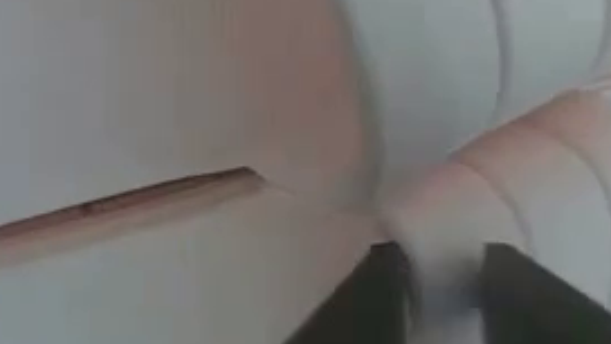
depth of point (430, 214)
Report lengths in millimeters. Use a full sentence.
Point (430, 214) appears at a camera distance of 110 mm.
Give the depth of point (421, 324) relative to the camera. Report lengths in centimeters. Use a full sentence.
Point (421, 324) has a depth from the camera of 11.1 cm.
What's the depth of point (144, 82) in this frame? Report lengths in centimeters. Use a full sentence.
In this image, the depth of point (144, 82) is roughly 11.6 cm.
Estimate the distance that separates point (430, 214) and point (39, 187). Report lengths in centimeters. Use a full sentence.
Point (430, 214) and point (39, 187) sit about 6.1 cm from each other.
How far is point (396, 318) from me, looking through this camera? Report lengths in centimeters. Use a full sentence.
Seen from the camera, point (396, 318) lies at a depth of 8.2 cm.
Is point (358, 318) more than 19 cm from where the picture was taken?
Nope.
